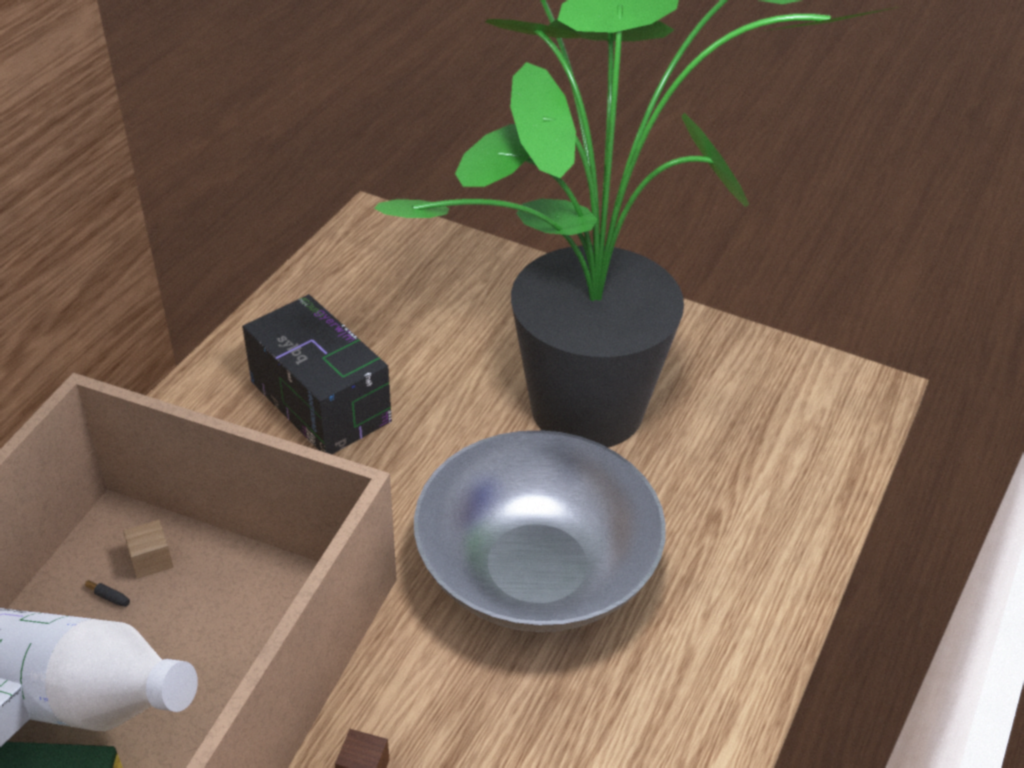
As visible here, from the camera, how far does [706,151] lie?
2.913ft

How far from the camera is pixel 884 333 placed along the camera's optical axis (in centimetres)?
262.3

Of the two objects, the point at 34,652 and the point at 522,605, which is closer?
the point at 34,652

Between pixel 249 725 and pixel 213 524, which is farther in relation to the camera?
pixel 213 524

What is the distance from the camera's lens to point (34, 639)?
80.4 cm

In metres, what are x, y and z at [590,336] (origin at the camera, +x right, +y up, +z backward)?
(0.061, 0.037, -0.987)

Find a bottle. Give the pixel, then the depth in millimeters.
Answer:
(88, 670), 776 millimeters

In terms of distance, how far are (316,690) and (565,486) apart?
0.263m

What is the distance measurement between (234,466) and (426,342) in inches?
10.96

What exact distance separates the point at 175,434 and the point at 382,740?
27.2 centimetres

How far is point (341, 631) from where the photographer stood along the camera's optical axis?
88.1 centimetres

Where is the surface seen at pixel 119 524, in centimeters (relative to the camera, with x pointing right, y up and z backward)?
(-30.6, -11.0, -99.8)

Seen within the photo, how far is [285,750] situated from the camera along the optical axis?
84.1 centimetres

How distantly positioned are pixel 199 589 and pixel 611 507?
0.319 m

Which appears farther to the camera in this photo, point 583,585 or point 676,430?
point 676,430

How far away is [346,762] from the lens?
829mm

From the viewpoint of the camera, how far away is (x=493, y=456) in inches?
39.74

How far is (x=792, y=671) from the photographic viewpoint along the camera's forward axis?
918 mm

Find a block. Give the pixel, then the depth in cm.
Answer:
(148, 549), 94.6 cm
